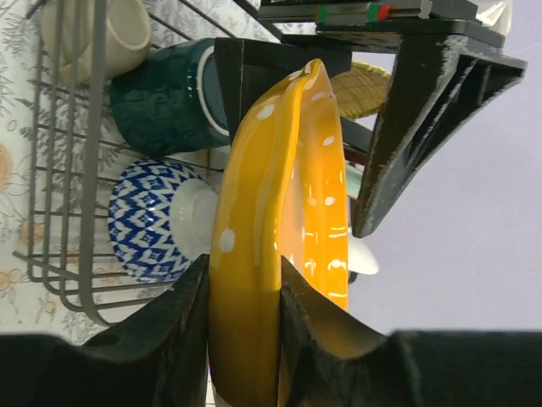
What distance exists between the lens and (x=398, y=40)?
16.8 cm

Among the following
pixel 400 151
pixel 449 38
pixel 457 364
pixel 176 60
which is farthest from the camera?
pixel 176 60

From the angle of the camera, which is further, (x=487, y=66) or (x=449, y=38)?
(x=487, y=66)

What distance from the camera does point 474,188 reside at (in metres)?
0.654

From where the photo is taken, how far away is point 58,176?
30.7 centimetres

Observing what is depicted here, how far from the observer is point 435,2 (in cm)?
16.7

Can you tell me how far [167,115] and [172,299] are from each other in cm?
23.4

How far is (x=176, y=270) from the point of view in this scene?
328mm

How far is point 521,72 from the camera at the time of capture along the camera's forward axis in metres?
0.205

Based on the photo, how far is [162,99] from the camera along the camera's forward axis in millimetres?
300

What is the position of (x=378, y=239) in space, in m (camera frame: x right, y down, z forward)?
(0.184, 0.063, 0.717)

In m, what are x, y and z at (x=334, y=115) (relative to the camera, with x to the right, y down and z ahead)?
(0.030, -0.042, 0.202)

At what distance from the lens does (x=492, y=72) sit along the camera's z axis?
0.198m

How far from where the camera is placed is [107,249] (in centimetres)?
33.9

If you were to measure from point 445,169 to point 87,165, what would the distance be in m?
0.607

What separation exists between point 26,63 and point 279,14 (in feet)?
0.690

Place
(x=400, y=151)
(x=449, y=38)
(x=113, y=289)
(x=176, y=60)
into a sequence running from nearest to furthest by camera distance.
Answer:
(x=449, y=38)
(x=400, y=151)
(x=176, y=60)
(x=113, y=289)

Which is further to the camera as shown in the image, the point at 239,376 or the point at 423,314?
the point at 423,314

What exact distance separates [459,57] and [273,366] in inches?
5.32

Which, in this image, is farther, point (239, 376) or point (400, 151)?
point (400, 151)

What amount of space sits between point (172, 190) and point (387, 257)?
1.573ft

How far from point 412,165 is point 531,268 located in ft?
1.712

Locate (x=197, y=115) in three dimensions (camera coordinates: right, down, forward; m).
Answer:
(-0.054, -0.063, 0.295)
